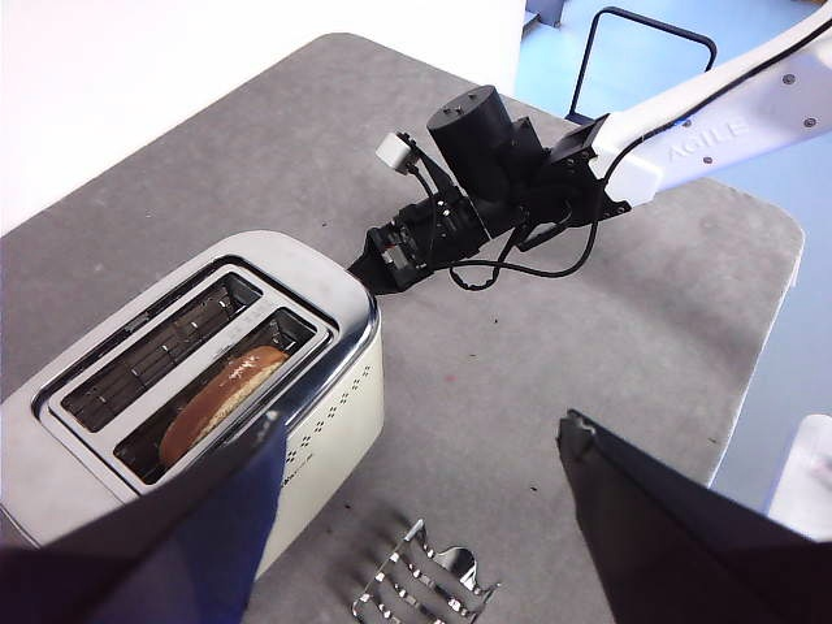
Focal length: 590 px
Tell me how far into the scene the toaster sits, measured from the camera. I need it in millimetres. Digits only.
365
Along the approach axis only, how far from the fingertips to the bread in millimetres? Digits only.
236
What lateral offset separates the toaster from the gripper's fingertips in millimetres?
left: 209
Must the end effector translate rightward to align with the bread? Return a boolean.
False
